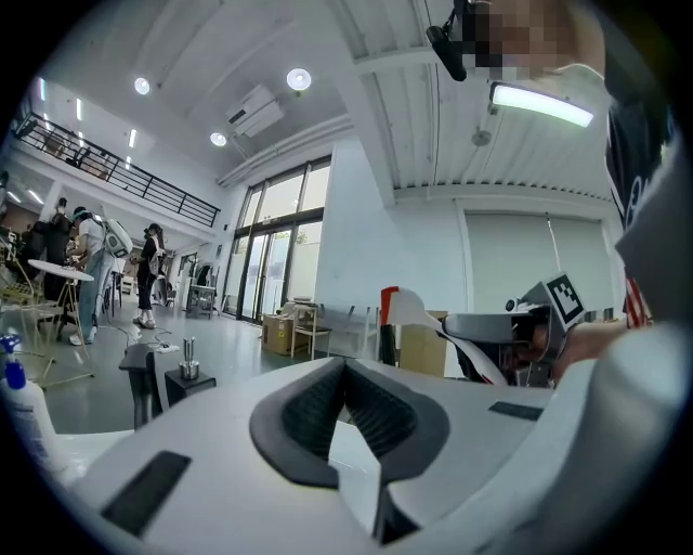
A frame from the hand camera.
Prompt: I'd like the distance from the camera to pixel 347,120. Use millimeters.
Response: Approx. 2919 mm

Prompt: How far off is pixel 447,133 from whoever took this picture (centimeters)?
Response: Approx. 130 cm

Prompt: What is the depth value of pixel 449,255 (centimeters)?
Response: Approx. 205 cm

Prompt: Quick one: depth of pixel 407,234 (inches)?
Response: Approx. 91 in

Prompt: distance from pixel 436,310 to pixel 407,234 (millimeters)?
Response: Approx. 1165 mm

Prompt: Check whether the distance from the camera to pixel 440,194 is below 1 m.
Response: No

